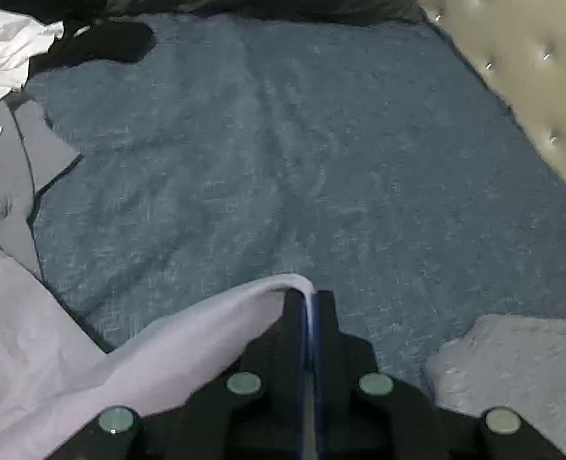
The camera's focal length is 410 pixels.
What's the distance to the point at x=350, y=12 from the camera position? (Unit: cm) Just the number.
71
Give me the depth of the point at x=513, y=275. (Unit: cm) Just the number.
41
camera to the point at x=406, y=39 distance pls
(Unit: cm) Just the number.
70
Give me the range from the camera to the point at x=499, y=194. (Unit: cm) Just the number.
49
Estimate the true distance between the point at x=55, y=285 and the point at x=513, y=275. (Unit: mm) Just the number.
472
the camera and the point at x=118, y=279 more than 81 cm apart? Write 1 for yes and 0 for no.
0
